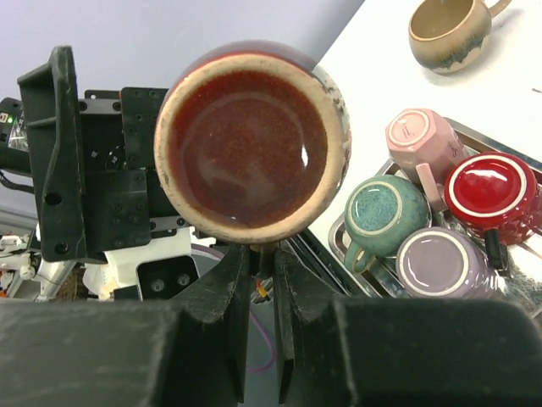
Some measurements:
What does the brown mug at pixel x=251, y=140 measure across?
0.057 meters.
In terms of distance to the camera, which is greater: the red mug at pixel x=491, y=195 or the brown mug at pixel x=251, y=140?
The red mug.
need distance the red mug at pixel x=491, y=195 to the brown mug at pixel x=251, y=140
0.329 meters.
